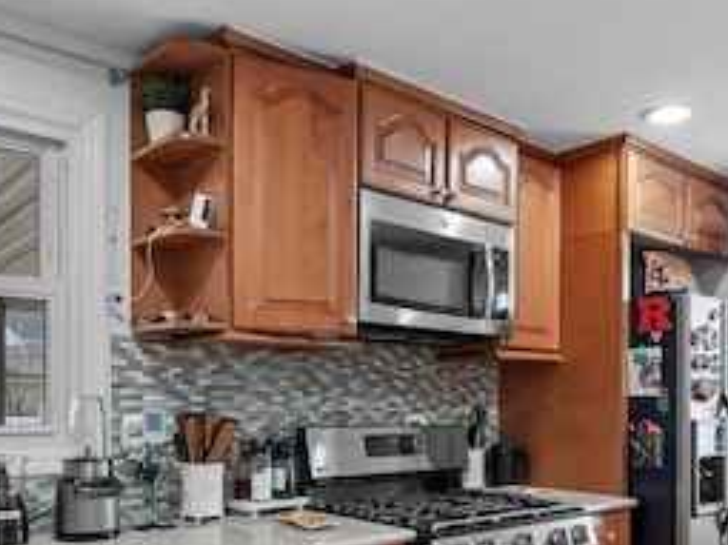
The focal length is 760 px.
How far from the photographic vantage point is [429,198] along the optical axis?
2.66 m

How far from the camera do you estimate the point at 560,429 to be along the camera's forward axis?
3.11m

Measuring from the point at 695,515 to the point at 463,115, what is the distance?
171 centimetres

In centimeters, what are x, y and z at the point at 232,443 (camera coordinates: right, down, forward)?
(-42, 56, 238)

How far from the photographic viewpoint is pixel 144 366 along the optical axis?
2.32 meters

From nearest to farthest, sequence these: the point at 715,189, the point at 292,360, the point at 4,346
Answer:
the point at 4,346 → the point at 292,360 → the point at 715,189

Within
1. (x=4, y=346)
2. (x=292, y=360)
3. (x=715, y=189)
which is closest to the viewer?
(x=4, y=346)

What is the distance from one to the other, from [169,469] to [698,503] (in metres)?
1.97

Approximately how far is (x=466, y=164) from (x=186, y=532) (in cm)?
159

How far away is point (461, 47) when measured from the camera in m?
2.39

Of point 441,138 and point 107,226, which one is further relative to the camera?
point 441,138

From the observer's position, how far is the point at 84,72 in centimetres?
236

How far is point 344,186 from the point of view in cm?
244

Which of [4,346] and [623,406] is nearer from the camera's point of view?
[4,346]

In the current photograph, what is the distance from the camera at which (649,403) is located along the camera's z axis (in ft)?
9.46

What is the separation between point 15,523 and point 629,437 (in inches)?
86.5

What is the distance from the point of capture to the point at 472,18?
222 centimetres

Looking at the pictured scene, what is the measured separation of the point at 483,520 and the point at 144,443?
41.3 inches

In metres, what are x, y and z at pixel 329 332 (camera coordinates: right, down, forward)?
(-0.10, 0.20, 2.34)

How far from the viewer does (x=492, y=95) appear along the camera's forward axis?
2.74 meters

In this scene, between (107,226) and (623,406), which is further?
(623,406)

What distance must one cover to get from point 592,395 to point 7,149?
2234 millimetres

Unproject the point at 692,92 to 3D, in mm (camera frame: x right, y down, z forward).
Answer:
(1089, -570, 2661)
